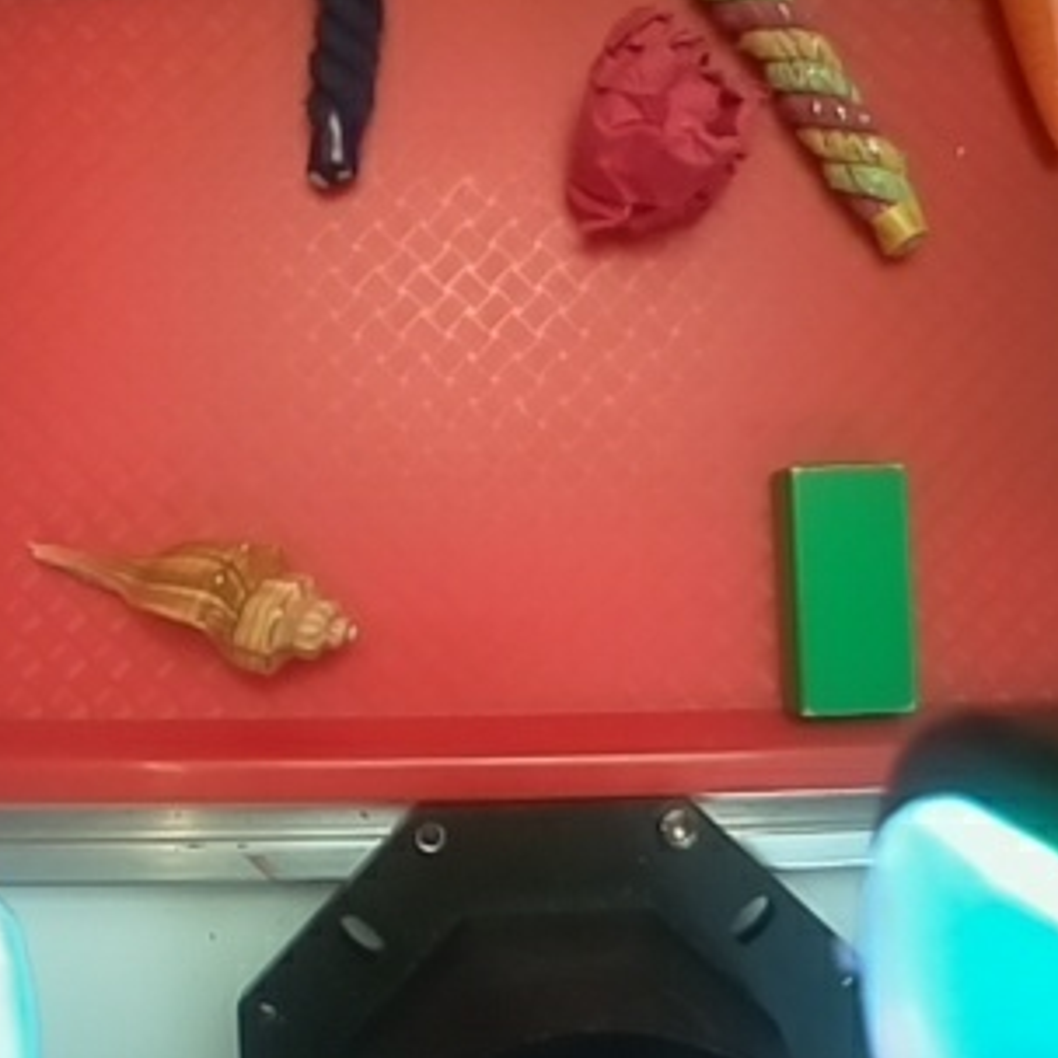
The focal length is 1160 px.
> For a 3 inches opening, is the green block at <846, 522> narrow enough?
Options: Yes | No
Yes
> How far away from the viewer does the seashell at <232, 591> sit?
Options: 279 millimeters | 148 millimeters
279 millimeters
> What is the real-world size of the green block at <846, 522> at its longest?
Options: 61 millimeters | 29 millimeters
61 millimeters
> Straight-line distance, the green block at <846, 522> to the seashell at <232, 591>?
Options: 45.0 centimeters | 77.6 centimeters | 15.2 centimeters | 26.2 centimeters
15.2 centimeters
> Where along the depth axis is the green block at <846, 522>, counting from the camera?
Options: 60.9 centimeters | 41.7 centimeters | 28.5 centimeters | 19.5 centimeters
28.5 centimeters
